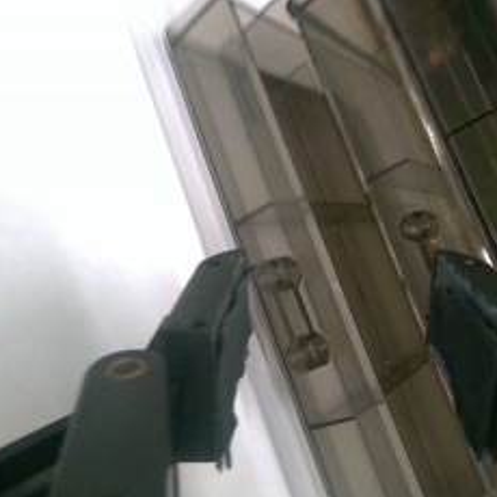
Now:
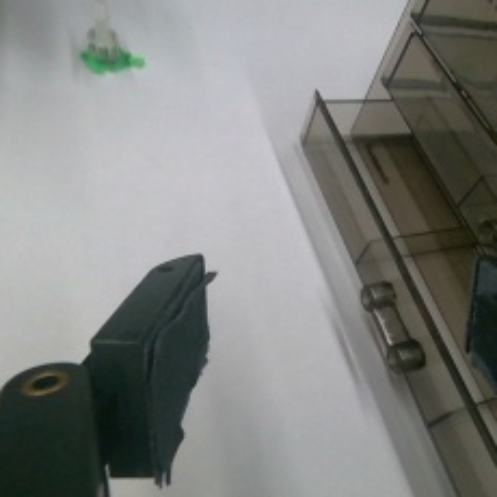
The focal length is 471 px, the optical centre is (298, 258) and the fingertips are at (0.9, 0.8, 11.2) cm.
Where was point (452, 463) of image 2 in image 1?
[330, 469]
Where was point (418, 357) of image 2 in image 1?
[323, 352]
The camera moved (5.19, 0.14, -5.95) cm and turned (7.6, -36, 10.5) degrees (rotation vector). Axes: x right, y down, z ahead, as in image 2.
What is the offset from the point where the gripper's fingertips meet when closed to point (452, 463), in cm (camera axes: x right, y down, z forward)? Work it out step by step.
Match in image 1: (330, 469)
Lens distortion: small
With the camera's turn undone = (330, 469) rotated by (-7.6, 36, -10.5) degrees = (785, 596)
Parallax in x = 785 − 452 = 333 px
Pixels from centre = 785 − 298 = 487 px
Depth = (focal length × move right − pixels from centre × move ahead) / parallax = (471 × 5.19 − 487 × (-5.95)) / 333 = (2444.49 − (-2897.65)) / 333 = 5342.14 / 333 = 16.0 cm
Right of the camera = (x − centre x) × depth / focal length = (452 − 298) × 16.0 / 471 = 5.2 cm
Down from the camera = (y − centre y) × depth / focal length = (463 − 258) × 16.0 / 471 = 7.0 cm
Offset = (right, down, depth) − fingertips = (5.2, 7.0, 16.0) − (0.9, 0.8, 11.2) = (4.3, 6.2, 4.8) cm
Between the fingers? no
